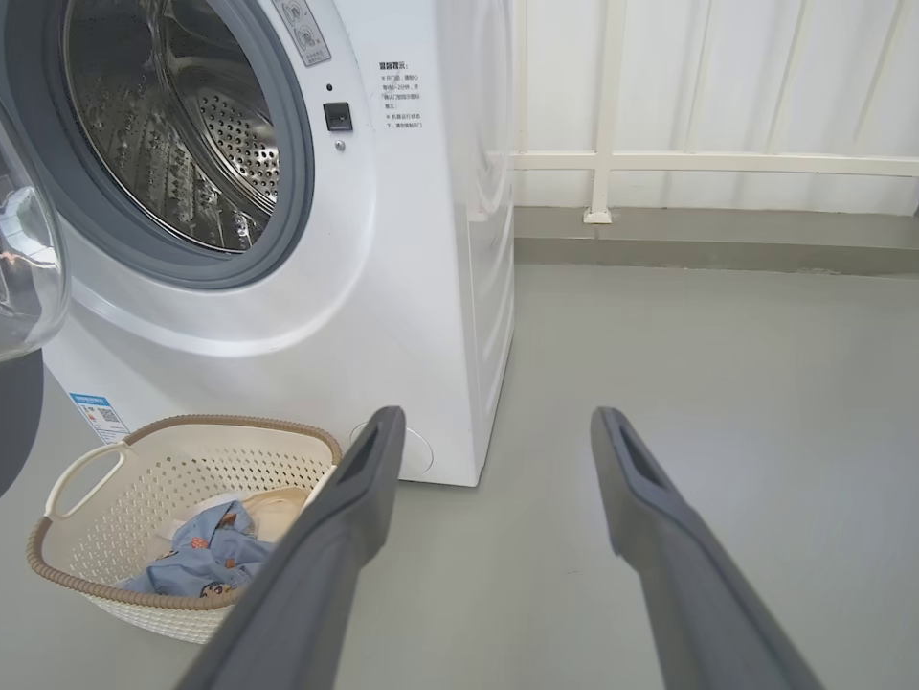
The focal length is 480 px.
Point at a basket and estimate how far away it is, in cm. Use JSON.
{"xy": [200, 456], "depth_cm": 59.9}
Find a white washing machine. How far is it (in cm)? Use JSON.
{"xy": [238, 284], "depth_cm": 50.7}
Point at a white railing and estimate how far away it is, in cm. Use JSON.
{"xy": [604, 159], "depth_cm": 114.2}
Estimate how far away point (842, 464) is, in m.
0.622
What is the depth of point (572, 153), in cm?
114.9
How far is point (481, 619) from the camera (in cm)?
48.8
